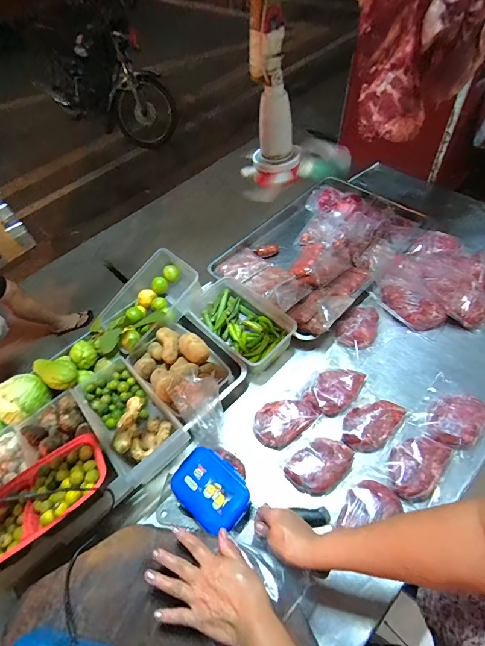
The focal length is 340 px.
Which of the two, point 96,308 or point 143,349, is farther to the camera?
point 96,308

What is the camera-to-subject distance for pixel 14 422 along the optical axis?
2.370ft

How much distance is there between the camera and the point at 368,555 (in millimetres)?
417

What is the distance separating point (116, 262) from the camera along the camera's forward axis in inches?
84.35

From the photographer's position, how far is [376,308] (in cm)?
85.7

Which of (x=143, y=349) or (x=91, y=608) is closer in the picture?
(x=91, y=608)

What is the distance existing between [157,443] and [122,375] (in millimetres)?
208

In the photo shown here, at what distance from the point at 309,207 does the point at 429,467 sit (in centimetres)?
81.0

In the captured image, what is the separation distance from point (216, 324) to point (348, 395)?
13.79 inches

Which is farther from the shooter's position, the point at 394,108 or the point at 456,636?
the point at 394,108

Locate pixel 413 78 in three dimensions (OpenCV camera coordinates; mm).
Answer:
(362, -518, 722)

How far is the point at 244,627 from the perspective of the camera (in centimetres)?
42.3

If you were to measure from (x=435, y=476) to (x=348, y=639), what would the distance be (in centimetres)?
29.8

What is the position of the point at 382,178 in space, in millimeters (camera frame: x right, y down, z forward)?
(478, -493, 1163)

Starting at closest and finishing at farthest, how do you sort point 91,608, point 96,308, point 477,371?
1. point 91,608
2. point 477,371
3. point 96,308

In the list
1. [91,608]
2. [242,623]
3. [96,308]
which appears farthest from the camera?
[96,308]

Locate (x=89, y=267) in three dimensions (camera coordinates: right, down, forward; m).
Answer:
(-0.949, -0.346, 2.116)

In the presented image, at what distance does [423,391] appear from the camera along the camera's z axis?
0.74 meters

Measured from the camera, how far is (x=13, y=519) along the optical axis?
552 millimetres

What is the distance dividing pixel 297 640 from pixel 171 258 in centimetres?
77.7

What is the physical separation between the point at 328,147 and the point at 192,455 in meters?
0.61

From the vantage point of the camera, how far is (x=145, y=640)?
474 millimetres

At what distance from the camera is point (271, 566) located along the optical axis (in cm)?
56.7
